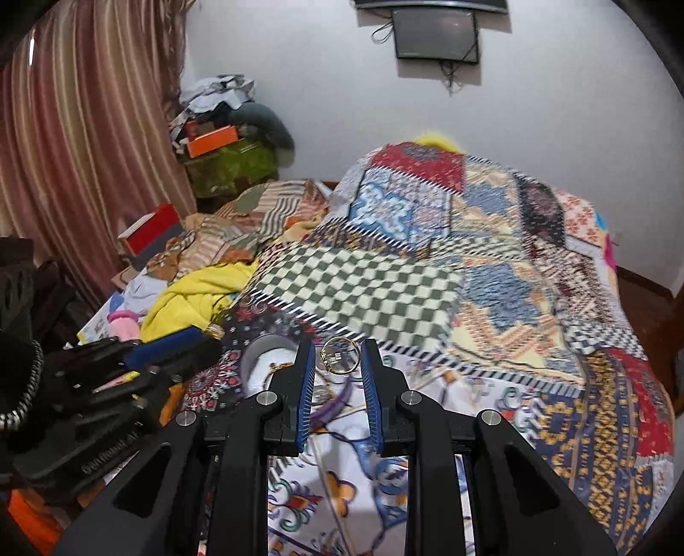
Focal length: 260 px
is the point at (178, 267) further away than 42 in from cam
no
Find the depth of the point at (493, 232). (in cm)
The point at (493, 232) sits about 45.5 cm away.
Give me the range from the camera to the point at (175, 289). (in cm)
Looks like 41.7 cm.
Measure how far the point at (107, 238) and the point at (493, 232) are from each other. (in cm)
Straight line: 181.4 cm.
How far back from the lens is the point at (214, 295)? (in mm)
432 mm or so.
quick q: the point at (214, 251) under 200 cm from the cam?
yes
